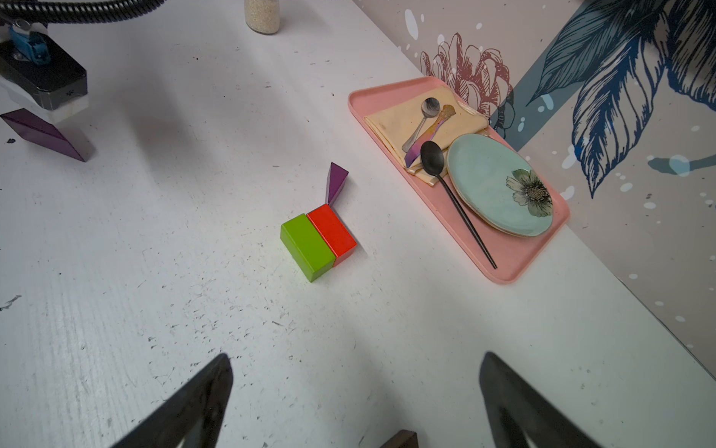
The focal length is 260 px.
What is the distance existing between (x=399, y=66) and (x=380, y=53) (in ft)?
0.171

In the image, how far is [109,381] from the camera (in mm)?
199

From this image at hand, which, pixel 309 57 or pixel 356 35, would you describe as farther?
pixel 356 35

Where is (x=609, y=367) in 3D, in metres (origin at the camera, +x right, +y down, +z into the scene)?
(0.329, 0.175, 0.338)

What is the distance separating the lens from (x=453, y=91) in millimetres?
548

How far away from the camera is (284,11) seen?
545 millimetres

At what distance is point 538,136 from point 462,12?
275 mm

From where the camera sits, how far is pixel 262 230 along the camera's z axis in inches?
11.56

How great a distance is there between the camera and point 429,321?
0.298 metres

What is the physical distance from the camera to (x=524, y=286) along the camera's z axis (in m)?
0.362

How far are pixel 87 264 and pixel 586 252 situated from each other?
668 mm

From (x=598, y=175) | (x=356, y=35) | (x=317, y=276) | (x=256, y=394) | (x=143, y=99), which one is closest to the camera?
(x=256, y=394)

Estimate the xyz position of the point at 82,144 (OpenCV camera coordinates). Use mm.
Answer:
(-306, -82, 282)

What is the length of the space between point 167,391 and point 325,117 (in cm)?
37.1

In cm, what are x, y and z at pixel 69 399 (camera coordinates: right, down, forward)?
(-21.2, 12.0, 18.9)

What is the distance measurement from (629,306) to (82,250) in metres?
0.710

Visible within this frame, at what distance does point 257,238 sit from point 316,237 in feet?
0.225

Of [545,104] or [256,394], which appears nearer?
[256,394]

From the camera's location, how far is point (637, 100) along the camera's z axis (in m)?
0.372

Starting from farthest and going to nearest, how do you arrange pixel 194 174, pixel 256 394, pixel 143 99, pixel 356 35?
pixel 356 35 → pixel 143 99 → pixel 194 174 → pixel 256 394

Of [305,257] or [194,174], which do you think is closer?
[305,257]

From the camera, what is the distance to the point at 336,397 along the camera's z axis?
23.6 cm

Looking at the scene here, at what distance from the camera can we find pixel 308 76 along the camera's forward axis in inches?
18.01
